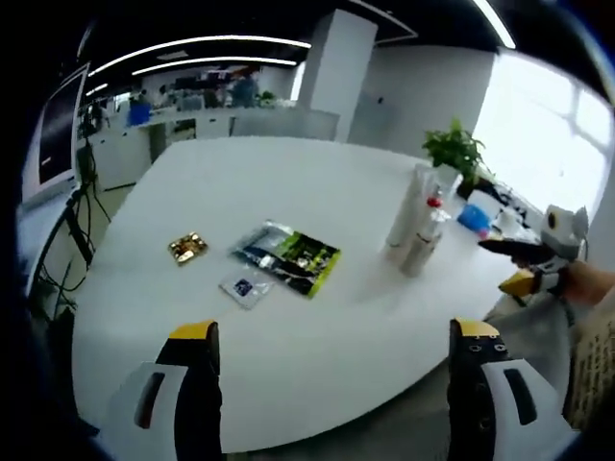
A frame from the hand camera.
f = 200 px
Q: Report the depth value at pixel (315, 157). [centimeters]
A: 78.9 centimeters
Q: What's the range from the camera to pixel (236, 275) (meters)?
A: 0.273 meters
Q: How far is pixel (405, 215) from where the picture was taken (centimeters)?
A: 31.9 centimeters
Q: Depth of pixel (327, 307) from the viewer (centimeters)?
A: 26.7 centimeters
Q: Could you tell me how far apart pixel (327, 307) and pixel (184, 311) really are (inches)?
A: 7.7 inches
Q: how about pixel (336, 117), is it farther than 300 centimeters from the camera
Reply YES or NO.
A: NO
